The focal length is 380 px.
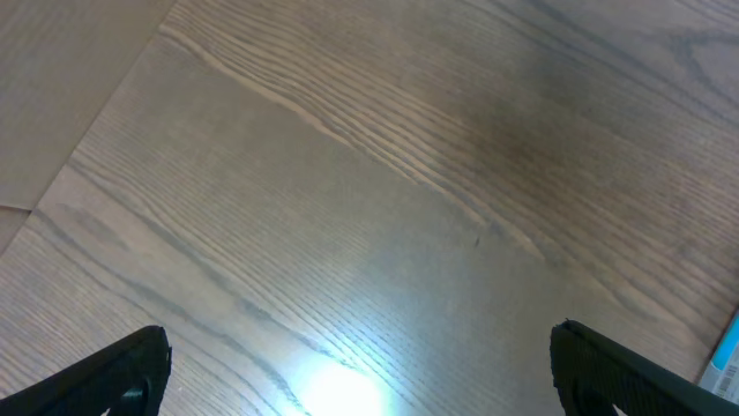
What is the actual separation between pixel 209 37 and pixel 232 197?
0.20 meters

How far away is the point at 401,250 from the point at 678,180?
0.27 metres

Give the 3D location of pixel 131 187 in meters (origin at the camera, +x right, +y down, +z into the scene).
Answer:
(-0.274, -0.024, 0.423)

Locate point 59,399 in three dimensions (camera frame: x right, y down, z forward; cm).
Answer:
(-5.3, 3.2, 6.3)

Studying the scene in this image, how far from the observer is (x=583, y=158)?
361mm

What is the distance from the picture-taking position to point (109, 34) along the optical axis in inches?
16.20

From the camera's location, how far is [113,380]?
0.246ft

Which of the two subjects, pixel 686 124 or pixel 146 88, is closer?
pixel 686 124

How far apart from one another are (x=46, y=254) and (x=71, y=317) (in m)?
0.08

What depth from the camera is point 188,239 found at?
40.4 cm

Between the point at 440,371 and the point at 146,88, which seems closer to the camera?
the point at 440,371

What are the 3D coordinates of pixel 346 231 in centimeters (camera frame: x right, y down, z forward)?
(-2.5, 2.3, 38.2)

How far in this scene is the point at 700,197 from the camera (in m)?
0.34

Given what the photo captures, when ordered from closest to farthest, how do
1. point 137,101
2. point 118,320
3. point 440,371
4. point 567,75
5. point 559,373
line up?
point 559,373 < point 440,371 < point 567,75 < point 118,320 < point 137,101

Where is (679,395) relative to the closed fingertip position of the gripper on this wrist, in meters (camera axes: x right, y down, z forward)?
(0.049, -0.004, -0.037)

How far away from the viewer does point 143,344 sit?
8.5 cm

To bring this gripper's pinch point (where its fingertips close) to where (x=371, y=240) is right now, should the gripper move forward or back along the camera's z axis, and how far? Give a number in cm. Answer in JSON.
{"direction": "forward", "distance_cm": 28.3}

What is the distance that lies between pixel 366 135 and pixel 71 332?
389mm

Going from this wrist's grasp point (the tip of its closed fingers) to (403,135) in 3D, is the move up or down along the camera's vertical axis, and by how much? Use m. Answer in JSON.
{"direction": "up", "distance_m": 0.109}

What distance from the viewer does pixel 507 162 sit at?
0.37m

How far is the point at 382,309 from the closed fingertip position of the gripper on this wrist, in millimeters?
279

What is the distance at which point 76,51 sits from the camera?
394 mm

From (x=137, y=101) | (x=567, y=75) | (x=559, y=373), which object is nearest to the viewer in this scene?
(x=559, y=373)

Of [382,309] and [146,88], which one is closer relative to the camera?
[382,309]

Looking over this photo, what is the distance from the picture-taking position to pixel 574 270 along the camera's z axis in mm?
347

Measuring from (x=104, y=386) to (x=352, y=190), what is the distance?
322 millimetres

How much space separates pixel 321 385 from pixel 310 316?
0.07 m
